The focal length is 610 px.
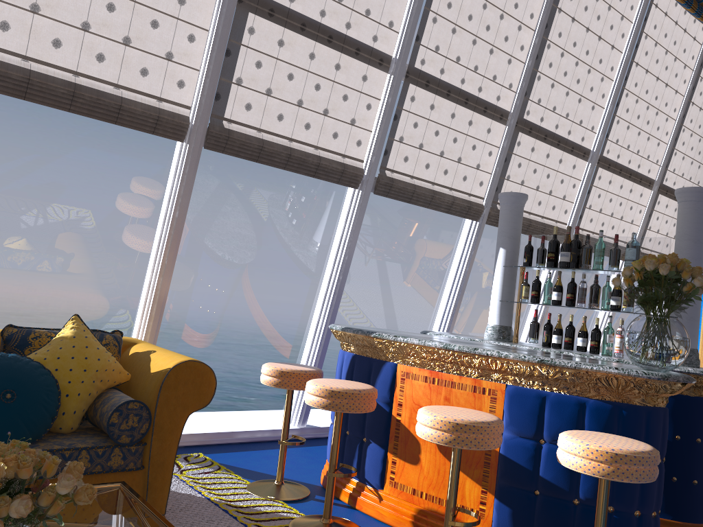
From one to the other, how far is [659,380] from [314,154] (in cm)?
291

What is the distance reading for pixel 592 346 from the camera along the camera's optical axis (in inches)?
159

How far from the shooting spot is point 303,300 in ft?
85.3

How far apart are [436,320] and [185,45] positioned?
5.72 m

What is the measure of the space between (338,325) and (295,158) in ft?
4.44

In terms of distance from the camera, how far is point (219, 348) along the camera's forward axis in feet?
82.0

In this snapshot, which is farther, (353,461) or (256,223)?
(256,223)

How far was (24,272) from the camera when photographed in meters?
21.8

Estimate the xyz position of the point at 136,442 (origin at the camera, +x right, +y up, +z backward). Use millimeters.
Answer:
(-1098, -833, -2930)

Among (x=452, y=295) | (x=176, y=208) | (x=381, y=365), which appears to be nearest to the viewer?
(x=381, y=365)

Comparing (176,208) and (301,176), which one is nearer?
(176,208)

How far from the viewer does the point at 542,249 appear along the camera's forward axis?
14.5 ft

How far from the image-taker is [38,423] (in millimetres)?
2719

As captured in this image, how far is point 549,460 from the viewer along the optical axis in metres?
2.94

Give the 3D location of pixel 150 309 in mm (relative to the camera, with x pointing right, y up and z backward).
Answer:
(-1490, -272, -4229)

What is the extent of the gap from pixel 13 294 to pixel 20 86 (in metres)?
21.2

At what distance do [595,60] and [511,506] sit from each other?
5.05 m

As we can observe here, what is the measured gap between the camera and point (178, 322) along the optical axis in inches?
951

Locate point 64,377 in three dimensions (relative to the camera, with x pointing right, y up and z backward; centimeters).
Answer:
(-144, -52, -293)

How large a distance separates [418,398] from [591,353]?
4.47 feet

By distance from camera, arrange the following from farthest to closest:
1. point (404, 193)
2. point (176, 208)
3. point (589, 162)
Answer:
point (589, 162) → point (404, 193) → point (176, 208)

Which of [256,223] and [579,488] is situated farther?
[256,223]

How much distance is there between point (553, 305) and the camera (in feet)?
13.9
